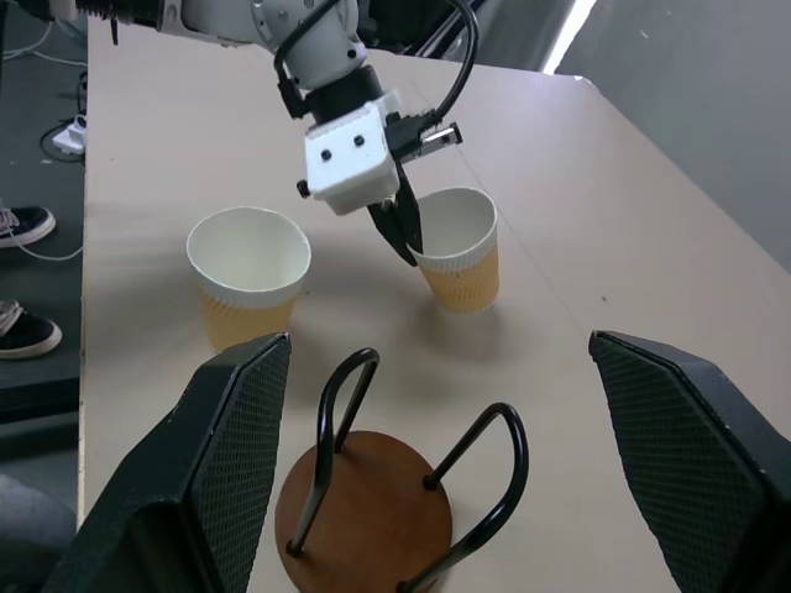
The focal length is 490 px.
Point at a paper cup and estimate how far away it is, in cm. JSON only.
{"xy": [249, 253], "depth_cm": 32.9}
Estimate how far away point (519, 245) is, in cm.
50.9
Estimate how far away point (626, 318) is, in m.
0.479
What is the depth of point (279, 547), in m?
0.264
